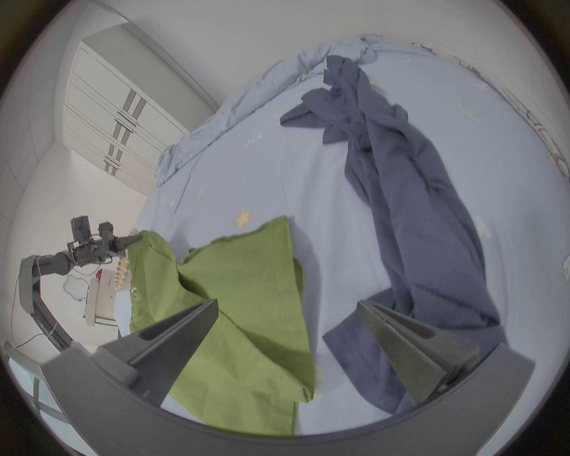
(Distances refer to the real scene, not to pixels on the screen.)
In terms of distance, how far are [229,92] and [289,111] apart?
1434 mm

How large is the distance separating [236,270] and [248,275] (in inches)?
0.69

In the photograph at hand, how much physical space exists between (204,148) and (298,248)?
2.192 feet

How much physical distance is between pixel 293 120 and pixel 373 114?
8.07 inches

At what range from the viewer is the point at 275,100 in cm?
45.1

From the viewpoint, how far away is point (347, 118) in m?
0.197

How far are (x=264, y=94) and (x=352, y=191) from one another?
1.819 ft

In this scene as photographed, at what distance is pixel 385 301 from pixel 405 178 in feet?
0.354

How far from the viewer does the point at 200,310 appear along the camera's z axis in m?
0.072

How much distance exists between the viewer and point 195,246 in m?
0.291

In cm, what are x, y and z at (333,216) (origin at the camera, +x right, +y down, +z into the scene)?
(5.6, -1.3, 17.3)

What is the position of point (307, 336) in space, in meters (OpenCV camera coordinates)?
(0.021, 0.099, 0.122)

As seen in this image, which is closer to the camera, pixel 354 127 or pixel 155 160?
pixel 354 127

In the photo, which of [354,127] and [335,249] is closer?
[335,249]

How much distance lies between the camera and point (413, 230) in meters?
0.097

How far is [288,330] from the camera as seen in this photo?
13.6cm

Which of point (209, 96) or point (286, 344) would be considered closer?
point (286, 344)

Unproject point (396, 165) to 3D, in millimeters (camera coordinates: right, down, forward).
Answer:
(108, -61, 122)

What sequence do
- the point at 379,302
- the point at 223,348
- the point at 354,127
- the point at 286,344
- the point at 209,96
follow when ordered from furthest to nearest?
the point at 209,96 → the point at 354,127 → the point at 223,348 → the point at 286,344 → the point at 379,302

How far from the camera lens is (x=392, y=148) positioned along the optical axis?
0.131 metres

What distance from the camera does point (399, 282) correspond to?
0.335 ft

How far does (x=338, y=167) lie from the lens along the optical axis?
0.199 metres

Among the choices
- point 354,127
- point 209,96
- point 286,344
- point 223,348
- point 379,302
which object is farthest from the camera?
point 209,96
